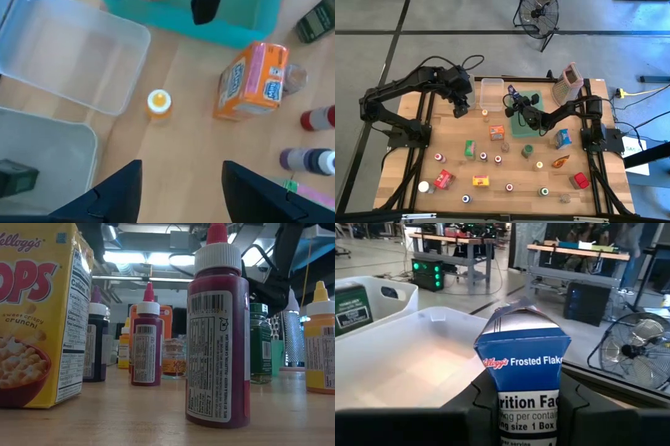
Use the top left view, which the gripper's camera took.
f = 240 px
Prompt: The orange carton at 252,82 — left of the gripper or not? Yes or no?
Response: no

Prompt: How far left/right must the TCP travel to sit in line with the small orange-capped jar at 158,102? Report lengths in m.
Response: 0.013 m left

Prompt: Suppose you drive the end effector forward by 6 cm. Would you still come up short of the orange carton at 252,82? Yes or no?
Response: yes

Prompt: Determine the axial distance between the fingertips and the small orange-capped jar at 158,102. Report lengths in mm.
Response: 165 mm

